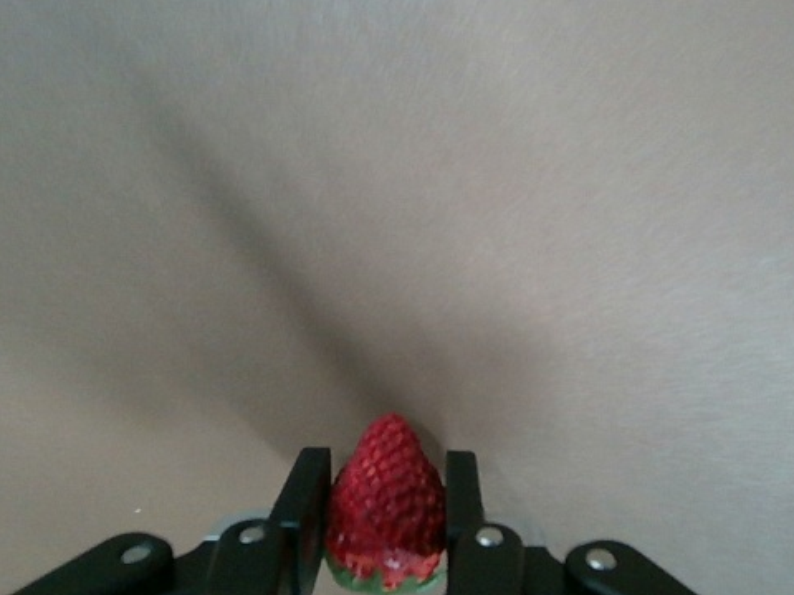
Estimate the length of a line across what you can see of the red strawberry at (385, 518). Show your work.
Physical span: about 4.0 cm
Endpoints: (385, 415), (385, 592)
Span in the image = 592 - 415 = 177 px
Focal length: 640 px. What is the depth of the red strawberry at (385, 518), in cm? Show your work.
Depth = focal length * physical span / span in the image = 640 * 4.0 / 177 = 14.5 cm
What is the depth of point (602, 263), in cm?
15.6
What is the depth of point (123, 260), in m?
0.17
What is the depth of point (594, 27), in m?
0.15
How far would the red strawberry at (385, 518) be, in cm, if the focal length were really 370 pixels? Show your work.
Depth = focal length * physical span / span in the image = 370 * 4.0 / 177 = 8.4 cm
